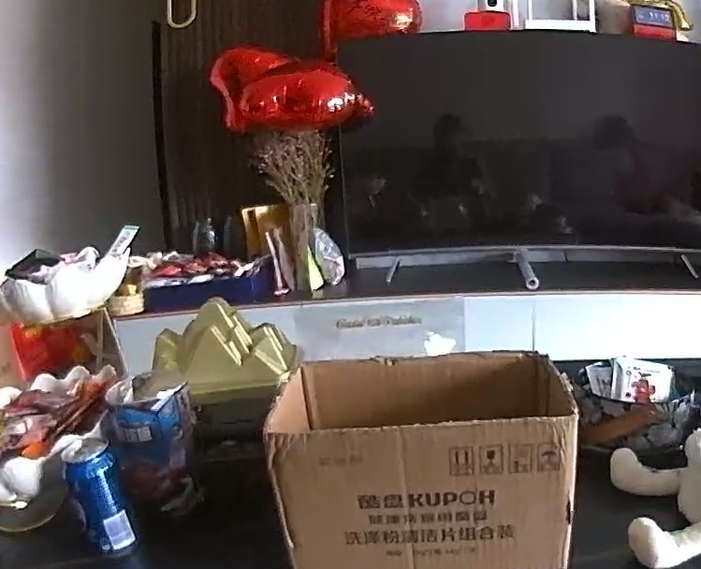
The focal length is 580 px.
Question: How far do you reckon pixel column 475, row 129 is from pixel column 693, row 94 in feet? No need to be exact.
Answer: ~2 feet

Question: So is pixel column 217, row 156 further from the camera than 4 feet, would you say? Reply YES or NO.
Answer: YES

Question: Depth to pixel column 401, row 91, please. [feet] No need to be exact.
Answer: Depth: 6 feet.

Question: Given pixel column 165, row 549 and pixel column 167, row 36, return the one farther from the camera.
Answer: Pixel column 167, row 36, it's more distant.

